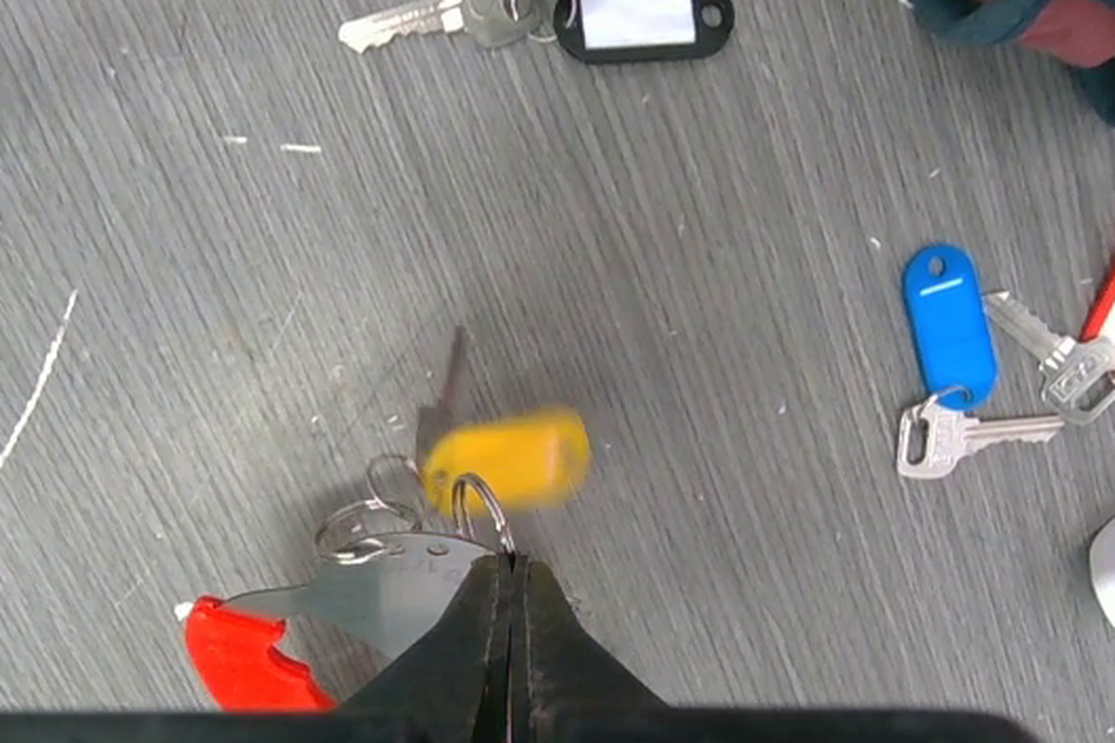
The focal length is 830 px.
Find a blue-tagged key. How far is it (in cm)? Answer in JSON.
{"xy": [945, 302], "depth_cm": 23.6}
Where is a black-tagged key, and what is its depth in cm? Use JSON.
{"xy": [668, 17], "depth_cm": 21.5}
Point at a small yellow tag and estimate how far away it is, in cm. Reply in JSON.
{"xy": [531, 456], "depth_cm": 20.7}
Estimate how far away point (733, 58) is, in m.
0.223
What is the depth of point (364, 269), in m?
0.230
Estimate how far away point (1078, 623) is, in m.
0.267
